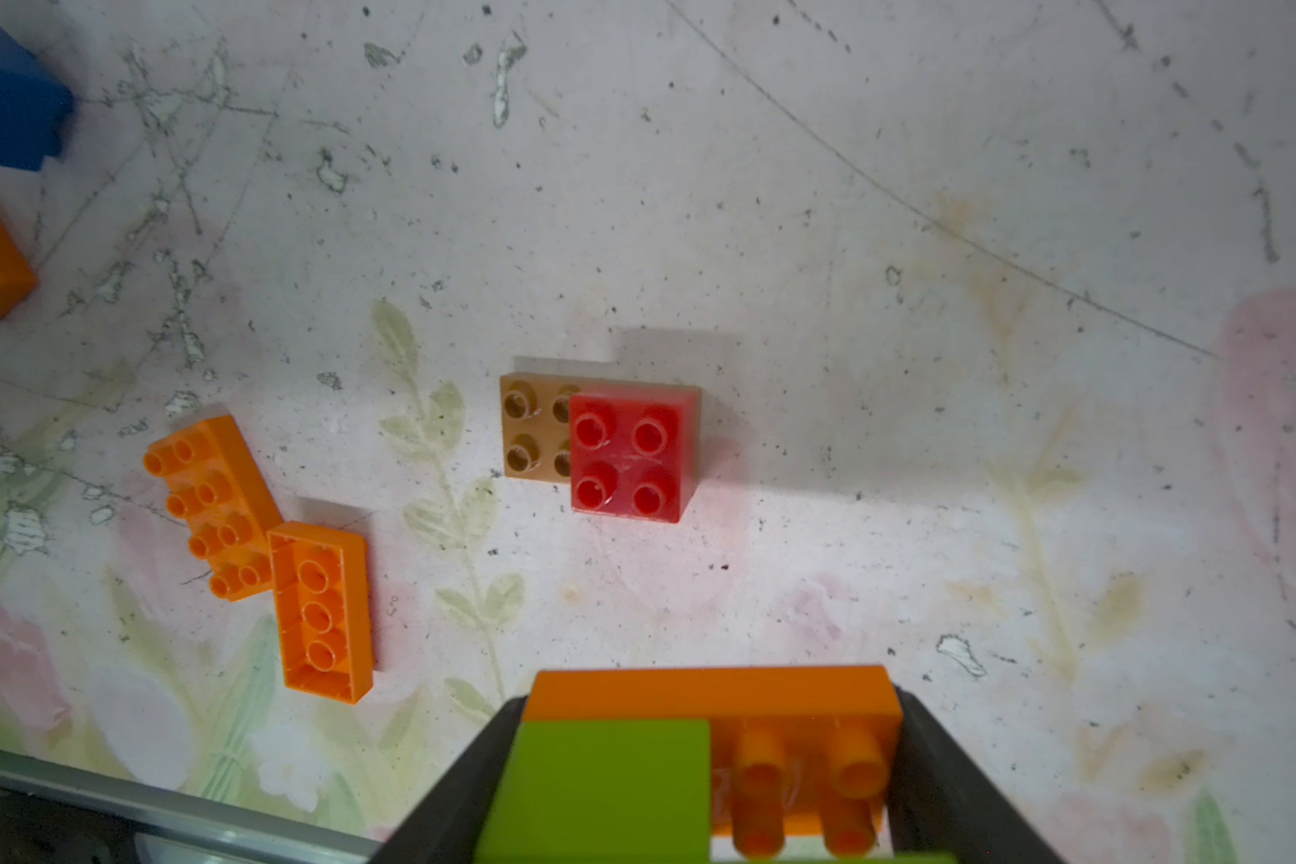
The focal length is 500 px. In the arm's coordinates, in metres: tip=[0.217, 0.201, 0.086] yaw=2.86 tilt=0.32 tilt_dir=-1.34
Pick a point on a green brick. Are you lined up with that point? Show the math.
Green brick: pixel (603, 788)
Spot straight below the gripper: (707, 724)
Gap right in the image ~ -0.011 m
Gap up in the image ~ 0.007 m, after correcting for the viewing angle (in raw pixels, the point is below the landing spot)
Image right, in the arm's axes = (cos(yaw), sin(yaw)) = (cos(2.86), sin(2.86)) = (-0.961, 0.278)
Image up, in the arm's axes = (-sin(yaw), cos(yaw)) = (-0.278, -0.961)
Move = gap right * image right + gap up * image up = -0.011 * (-0.961, 0.278) + 0.007 * (-0.278, -0.961) = (0.009, -0.010) m
New position = tip + move = (0.217, 0.201) + (0.009, -0.010) = (0.226, 0.191) m
Distance to move = sqrt(0.009**2 + (-0.010)**2) = 0.013 m
Lined up (within 0.02 m)? 0.013 < 0.02, so yes
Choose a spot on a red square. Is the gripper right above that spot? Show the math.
Red square: pixel (633, 424)
Spot straight below the gripper: (707, 724)
Gap right in the image ~ -0.028 m
Gap up in the image ~ 0.046 m
Image right, in the arm's axes = (cos(yaw), sin(yaw)) = (cos(2.86), sin(2.86)) = (-0.961, 0.278)
Image up, in the arm's axes = (-sin(yaw), cos(yaw)) = (-0.278, -0.961)
Move = gap right * image right + gap up * image up = -0.028 * (-0.961, 0.278) + 0.046 * (-0.278, -0.961) = (0.014, -0.052) m
New position = tip + move = (0.217, 0.201) + (0.014, -0.052) = (0.231, 0.149) m
Distance to move = sqrt(0.014**2 + (-0.052)**2) = 0.054 m
Lined up (within 0.02 m)? 0.054 >= 0.02, so no
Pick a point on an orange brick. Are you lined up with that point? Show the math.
Orange brick: pixel (320, 557)
Spot straight below the gripper: (707, 724)
Gap right in the image ~ -0.155 m
Gap up in the image ~ -0.008 m, after correcting for the viewing angle (in raw pixels, the point is above the landing spot)
Image right, in the arm's axes = (cos(yaw), sin(yaw)) = (cos(2.86), sin(2.86)) = (-0.961, 0.278)
Image up, in the arm's axes = (-sin(yaw), cos(yaw)) = (-0.278, -0.961)
Move = gap right * image right + gap up * image up = -0.155 * (-0.961, 0.278) + (-0.008) * (-0.278, -0.961) = (0.151, -0.035) m
New position = tip + move = (0.217, 0.201) + (0.151, -0.035) = (0.368, 0.166) m
Distance to move = sqrt(0.151**2 + (-0.035)**2) = 0.155 m
Lined up (within 0.02 m)? 0.155 >= 0.02, so no
